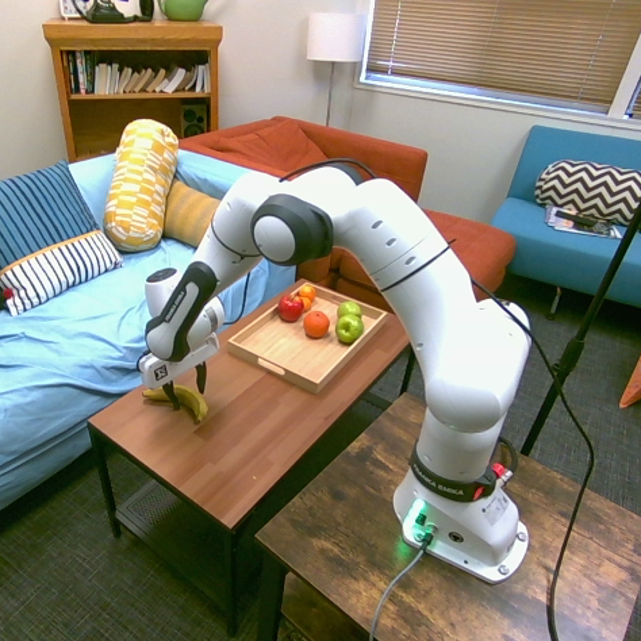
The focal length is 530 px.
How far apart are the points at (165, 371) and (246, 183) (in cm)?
52.0
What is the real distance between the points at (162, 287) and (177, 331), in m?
0.138
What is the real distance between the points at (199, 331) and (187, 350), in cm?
4.8
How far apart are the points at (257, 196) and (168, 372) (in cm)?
52.5
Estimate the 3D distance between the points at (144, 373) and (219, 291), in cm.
34.3
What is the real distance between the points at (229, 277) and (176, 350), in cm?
19.2
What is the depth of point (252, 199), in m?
0.820
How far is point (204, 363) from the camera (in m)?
1.271
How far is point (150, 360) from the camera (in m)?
1.165
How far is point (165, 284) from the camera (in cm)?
108.4
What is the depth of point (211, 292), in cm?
91.8
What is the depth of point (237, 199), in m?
0.839
